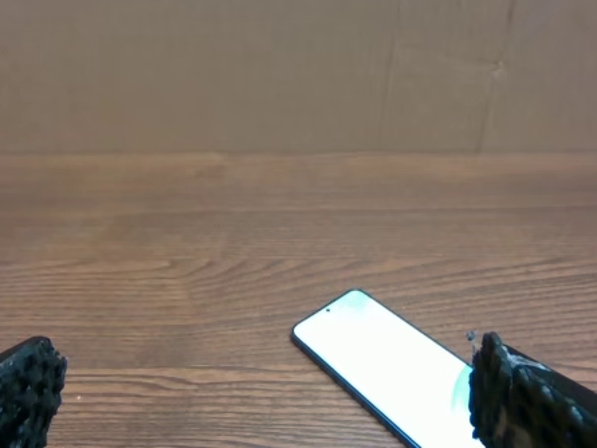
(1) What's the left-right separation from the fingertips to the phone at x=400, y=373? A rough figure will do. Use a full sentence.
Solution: To be in line with the phone at x=400, y=373, the fingertips should slide 0.09m to the right.
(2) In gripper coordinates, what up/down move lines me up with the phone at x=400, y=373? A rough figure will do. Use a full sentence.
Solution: The up/down move of the end effector in its own frame that lines it up with the phone at x=400, y=373 is 0.15m down.
